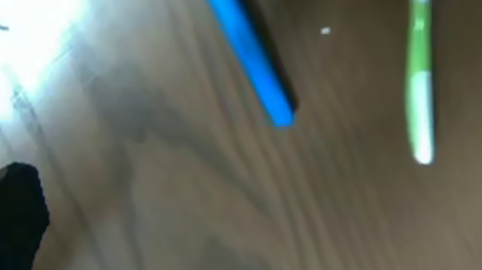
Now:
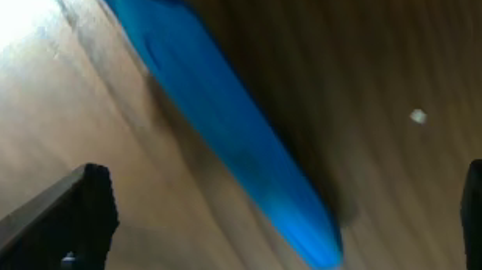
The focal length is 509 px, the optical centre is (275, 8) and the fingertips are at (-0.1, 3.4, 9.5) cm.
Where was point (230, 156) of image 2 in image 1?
[230, 35]
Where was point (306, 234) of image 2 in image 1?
[270, 94]
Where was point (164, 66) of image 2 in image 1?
out of view
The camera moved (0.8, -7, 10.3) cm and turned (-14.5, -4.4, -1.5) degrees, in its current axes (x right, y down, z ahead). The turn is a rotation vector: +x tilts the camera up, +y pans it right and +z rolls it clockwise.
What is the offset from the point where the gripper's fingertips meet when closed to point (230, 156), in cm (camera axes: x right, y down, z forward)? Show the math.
Match in image 1: (230, 35)
Lens distortion: small
Without the rotation = (230, 35) rotated by (14.5, 4.4, 1.5) degrees = (270, -96)
Disparity in y = -96 - 156 = -252 px
Pixels from centre = -96 - 8 = -104 px
Depth = (focal length * move down - pixels from centre * move ahead) / disparity = (509 * (-7) - (-104) * 10.3) / (-252) = (-3563 - (-1071.2)) / (-252) = -2491.8 / (-252) = 9.9 cm
Right of the camera = (x - centre x) * depth / focal length = (230 - 275) * 9.9 / 509 = -0.9 cm
Down from the camera = (y - centre y) * depth / focal length = (156 - 8) * 9.9 / 509 = 2.9 cm
From the fingertips = (right, down, depth) - fingertips = (-0.9, 2.9, 9.9) - (-0.1, 3.4, 9.5) = (-0.8, -0.5, 0.4) cm
Is that point where the fingertips would close? maybe
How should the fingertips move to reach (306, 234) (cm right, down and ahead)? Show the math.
Match in image 1: (270, 94)
Lens distortion: small
Without the rotation = (270, 94) rotated by (14.5, 4.4, 1.5) degrees = (309, -35)
Disparity in y = -35 - 234 = -269 px
Pixels from centre = -35 - 8 = -43 px
Depth = (focal length * move down - pixels from centre * move ahead) / disparity = (509 * (-7) - (-43) * 10.3) / (-269) = (-3563 - (-442.9)) / (-269) = -3120.1 / (-269) = 11.6 cm
Right of the camera = (x - centre x) * depth / focal length = (306 - 275) * 11.6 / 509 = 0.7 cm
Down from the camera = (y - centre y) * depth / focal length = (234 - 8) * 11.6 / 509 = 5.2 cm
From the fingertips = (right, down, depth) - fingertips = (0.7, 5.2, 11.6) - (-0.1, 3.4, 9.5) = (0.8, 1.8, 2.1) cm
Is that point where the fingertips would close? no
